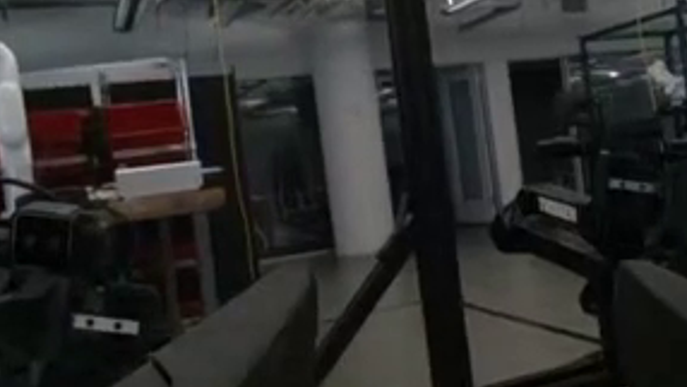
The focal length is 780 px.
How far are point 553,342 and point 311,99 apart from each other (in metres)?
2.373

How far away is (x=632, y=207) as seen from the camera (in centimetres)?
91.2

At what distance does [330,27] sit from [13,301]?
187.98 inches

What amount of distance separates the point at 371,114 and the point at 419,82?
4.441m

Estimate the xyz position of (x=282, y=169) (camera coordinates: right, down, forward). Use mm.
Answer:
(-386, -160, 5103)

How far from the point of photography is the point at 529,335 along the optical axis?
3712mm

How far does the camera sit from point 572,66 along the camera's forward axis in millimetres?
4904

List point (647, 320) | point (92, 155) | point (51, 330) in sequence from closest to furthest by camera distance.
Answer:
point (647, 320)
point (51, 330)
point (92, 155)

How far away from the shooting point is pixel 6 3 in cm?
486.0

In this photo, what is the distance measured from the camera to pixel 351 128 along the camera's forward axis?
5156 mm

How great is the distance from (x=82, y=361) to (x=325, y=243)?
453.7 centimetres

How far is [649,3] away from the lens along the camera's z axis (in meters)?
4.878

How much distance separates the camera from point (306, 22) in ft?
16.891

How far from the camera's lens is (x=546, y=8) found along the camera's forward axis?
4872mm

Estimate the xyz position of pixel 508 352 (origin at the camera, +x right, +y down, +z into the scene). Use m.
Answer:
(0.748, 0.714, 3.494)

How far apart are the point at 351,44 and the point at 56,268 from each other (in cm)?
470.3

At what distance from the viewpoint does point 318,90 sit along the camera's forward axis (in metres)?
5.147

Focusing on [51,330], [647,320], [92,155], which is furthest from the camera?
[92,155]

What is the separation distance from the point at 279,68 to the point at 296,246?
45.82 inches

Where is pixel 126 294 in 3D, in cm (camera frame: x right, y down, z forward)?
(-15.7, 7.3, 58.4)

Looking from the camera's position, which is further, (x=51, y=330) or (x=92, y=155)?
(x=92, y=155)
